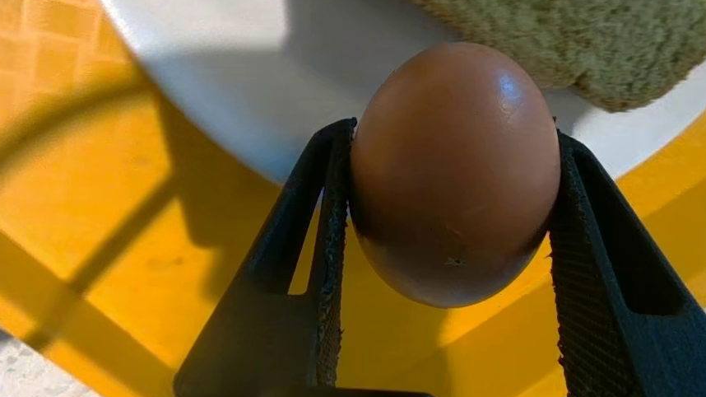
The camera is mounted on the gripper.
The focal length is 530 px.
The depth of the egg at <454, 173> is 9cm.
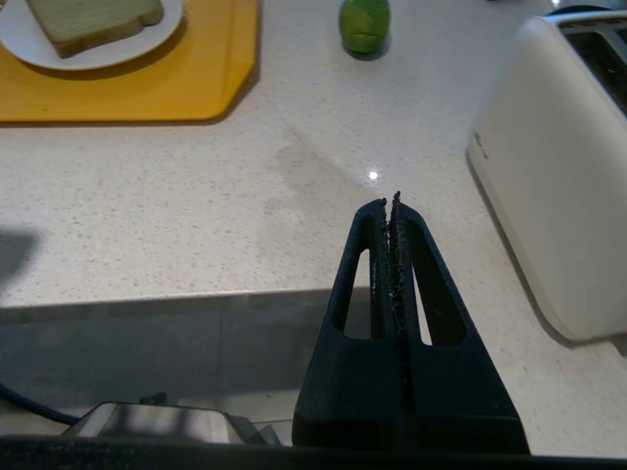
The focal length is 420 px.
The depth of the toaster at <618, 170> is 23cm.
